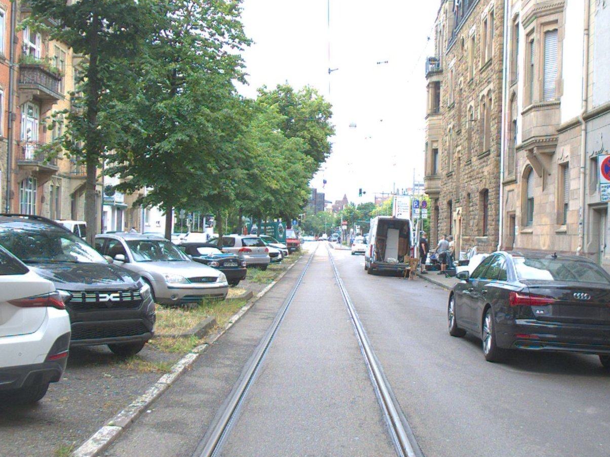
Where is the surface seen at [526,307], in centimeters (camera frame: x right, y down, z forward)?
(273, 93, 998)

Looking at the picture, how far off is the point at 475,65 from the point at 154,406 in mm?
32748

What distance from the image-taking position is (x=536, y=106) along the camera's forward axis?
24959mm

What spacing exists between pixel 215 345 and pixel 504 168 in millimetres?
22671

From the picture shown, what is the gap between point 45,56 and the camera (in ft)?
142

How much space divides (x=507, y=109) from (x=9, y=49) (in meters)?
23.3

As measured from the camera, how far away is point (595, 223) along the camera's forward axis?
2147 centimetres

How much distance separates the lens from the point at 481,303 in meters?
11.7

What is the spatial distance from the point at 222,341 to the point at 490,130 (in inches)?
946

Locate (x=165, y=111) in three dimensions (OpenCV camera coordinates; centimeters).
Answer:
(-319, -257, 1894)

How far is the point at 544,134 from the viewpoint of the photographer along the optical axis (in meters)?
24.8

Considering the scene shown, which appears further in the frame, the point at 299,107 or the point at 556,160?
the point at 299,107

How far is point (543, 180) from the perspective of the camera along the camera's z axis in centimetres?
2618

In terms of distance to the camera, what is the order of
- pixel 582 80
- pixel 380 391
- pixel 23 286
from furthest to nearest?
pixel 582 80 → pixel 380 391 → pixel 23 286

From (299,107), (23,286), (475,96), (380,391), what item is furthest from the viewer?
(299,107)

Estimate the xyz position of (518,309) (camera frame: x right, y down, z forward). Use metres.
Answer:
(2.68, 0.97, 10.16)

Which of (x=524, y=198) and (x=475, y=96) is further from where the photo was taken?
(x=475, y=96)

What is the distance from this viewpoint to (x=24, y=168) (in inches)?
1574

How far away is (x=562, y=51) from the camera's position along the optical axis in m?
24.3

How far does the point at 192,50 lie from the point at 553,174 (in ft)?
38.5

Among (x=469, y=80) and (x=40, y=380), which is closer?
(x=40, y=380)

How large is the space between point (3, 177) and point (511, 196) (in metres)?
23.2

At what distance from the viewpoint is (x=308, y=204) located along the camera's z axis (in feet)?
212
